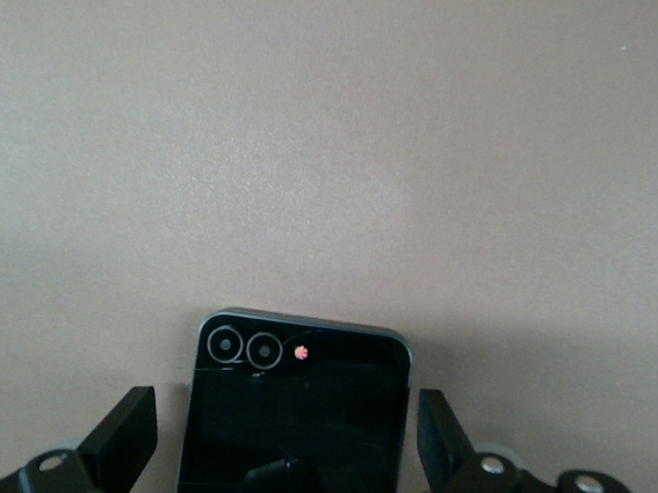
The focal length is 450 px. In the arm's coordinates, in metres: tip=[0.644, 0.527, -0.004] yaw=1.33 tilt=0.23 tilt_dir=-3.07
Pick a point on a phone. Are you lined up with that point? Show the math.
Phone: at (296, 421)
Where the gripper would land: (291, 400)
Offset right in the image: about 0.003 m
Offset up in the image: about -0.003 m
Image right, in the arm's axes = (cos(yaw), sin(yaw)) = (cos(1.33), sin(1.33)) = (0.238, 0.971)
Image up, in the arm's axes = (-sin(yaw), cos(yaw)) = (-0.971, 0.238)
Move = offset right * image right + offset up * image up = 0.003 * (0.238, 0.971) + (-0.003) * (-0.971, 0.238) = (0.004, 0.002) m
Target = tip + move = (0.644, 0.527) + (0.004, 0.002) = (0.648, 0.529) m
Length of the move = sqrt(0.004^2 + 0.002^2) = 0.004 m
Lined up (within 0.02 m)? 0.004 < 0.02, so yes
